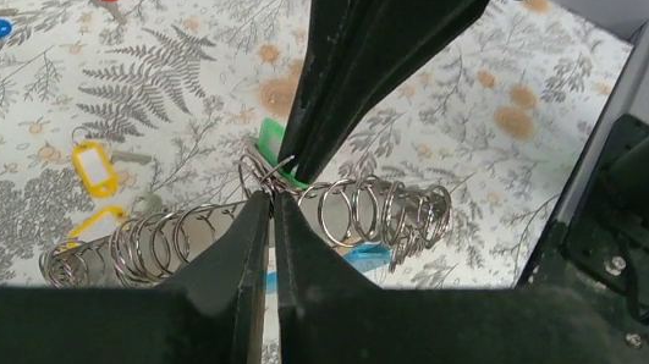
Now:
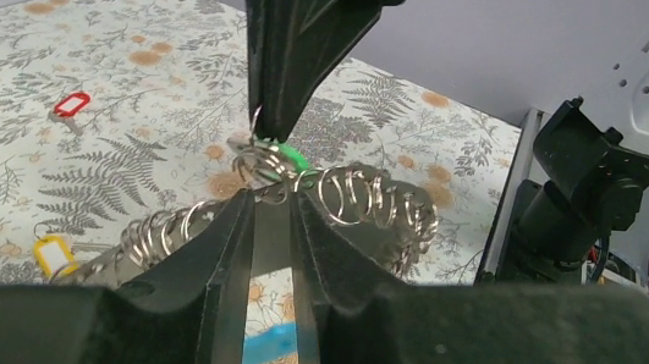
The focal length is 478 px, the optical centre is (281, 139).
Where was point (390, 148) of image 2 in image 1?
[469, 61]
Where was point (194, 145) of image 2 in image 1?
[247, 44]
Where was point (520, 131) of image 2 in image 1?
[630, 49]
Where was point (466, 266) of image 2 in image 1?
[536, 212]
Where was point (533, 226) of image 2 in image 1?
[627, 178]
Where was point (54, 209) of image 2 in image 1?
[94, 111]
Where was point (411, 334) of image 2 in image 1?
on the gripper
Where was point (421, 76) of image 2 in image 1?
out of view
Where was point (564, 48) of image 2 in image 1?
out of view
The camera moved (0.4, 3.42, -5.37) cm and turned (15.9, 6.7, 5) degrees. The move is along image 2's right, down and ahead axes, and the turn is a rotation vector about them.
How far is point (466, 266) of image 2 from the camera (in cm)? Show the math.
Match in image 1: (536, 212)
Lens distortion: small
With the camera's turn undone = (536, 212) rotated by (-15.9, -6.7, -5) degrees = (495, 327)
Parallax in y = 327 - 266 = 61 px
Pixels from centre = 327 - 139 = 188 px
Depth = (focal length * move down - pixels from centre * move ahead) / parallax = (478 * 3.42 - 188 * (-5.37)) / 61 = (1634.76 - (-1009.56)) / 61 = 2644.32 / 61 = 43.3 cm
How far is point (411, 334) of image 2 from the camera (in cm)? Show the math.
Match in image 1: it moves with the camera, so can't triangulate
Depth by eye ~ 3.2 cm
